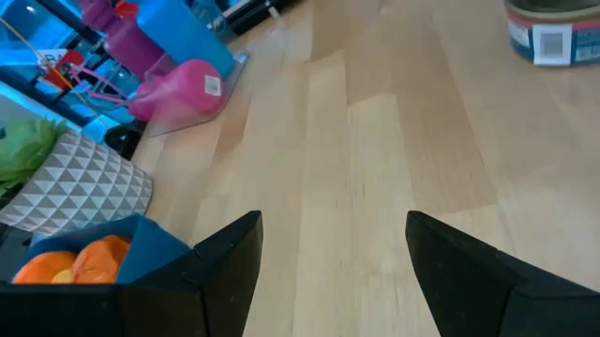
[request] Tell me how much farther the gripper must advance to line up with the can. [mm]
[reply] Around 125 mm to go.
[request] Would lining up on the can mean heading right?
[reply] yes
